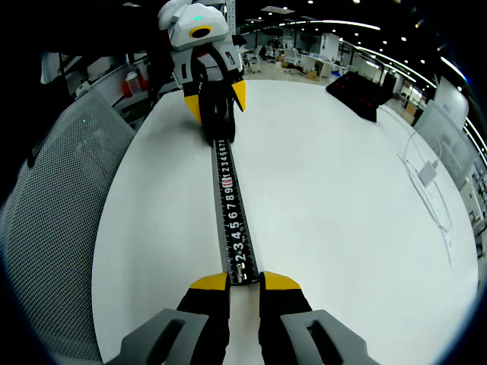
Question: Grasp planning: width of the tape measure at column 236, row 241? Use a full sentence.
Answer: Width-wise, the tape measure at column 236, row 241 comes in at 3 centimeters.

